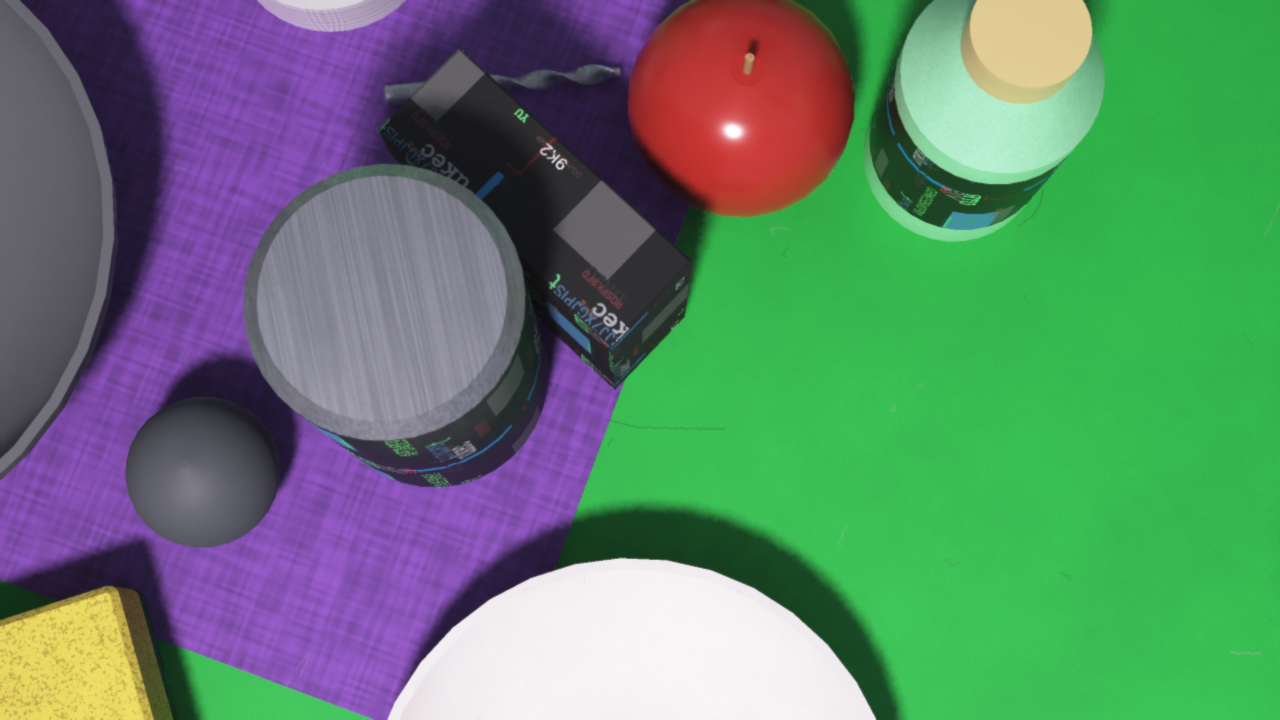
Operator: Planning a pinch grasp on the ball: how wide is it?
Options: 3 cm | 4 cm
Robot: 4 cm
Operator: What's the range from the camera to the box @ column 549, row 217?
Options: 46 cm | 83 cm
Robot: 46 cm
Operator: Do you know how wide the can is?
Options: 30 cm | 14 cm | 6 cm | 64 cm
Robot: 6 cm
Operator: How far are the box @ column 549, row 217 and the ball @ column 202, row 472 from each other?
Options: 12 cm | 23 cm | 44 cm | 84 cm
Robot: 12 cm
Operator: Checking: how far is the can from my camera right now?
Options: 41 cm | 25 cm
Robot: 41 cm
